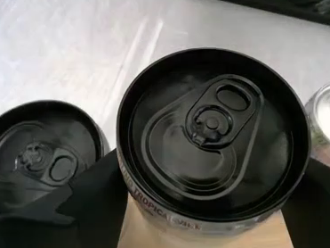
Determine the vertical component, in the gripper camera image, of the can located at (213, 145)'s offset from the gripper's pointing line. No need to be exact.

In the gripper's frame, the can located at (213, 145) sits relative to its pointing line, up or down, at 2 cm up.

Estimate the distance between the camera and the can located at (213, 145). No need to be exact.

The depth of the can located at (213, 145) is 8 cm.

